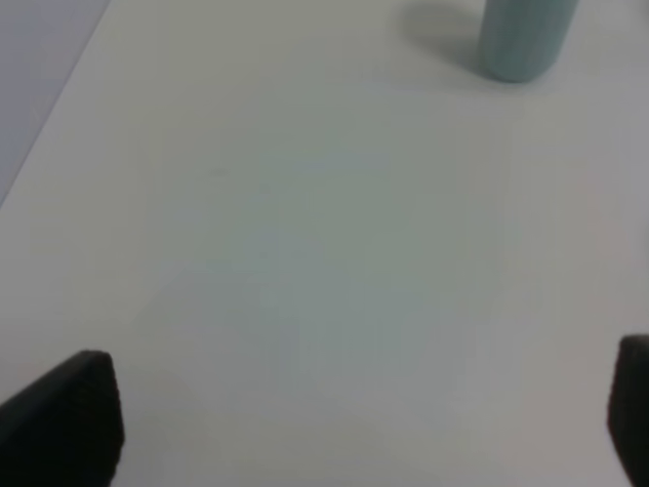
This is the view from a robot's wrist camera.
Seen from the camera, point (86, 62) lies at a depth of twenty inches.
Seen from the camera, of point (127, 388) and point (527, 55) the further one is point (527, 55).
Point (239, 471) sits twelve inches from the camera.
The distance from the camera to point (262, 365) is thirteen inches.
The image puts point (281, 429) at a depth of twelve inches.
